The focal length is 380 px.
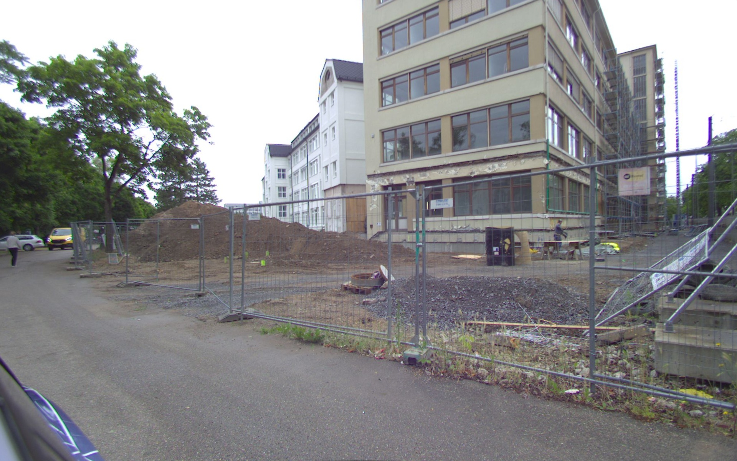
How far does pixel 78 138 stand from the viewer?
21.8 m

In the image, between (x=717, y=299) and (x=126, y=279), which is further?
(x=126, y=279)

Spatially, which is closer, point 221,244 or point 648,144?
point 221,244

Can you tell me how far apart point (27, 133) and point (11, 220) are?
64.3 ft

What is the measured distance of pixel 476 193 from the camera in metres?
29.8

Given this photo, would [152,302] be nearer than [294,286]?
Yes

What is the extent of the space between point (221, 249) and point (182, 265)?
124 inches

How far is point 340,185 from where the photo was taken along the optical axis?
137 ft

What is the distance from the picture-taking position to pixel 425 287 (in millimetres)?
7553

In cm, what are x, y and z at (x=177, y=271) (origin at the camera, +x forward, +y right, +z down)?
(1581, -763, 168)

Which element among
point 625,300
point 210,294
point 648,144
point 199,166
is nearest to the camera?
point 625,300

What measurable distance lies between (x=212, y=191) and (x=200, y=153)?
6031cm

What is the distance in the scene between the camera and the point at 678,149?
2.92 metres

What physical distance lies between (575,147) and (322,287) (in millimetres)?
27879

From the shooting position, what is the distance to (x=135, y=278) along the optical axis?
43.6 feet

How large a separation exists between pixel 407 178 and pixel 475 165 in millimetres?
5091

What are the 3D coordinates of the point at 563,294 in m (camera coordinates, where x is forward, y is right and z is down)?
(6.82, 3.57, 1.13)

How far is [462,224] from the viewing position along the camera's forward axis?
25283 mm

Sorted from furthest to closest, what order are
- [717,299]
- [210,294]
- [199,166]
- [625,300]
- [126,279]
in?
[199,166]
[126,279]
[210,294]
[625,300]
[717,299]

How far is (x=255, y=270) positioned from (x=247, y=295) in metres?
5.78

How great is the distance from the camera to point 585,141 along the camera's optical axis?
111 ft

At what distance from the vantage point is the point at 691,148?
2868mm

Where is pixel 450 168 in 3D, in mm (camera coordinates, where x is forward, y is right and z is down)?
(25932, 5897, -4032)
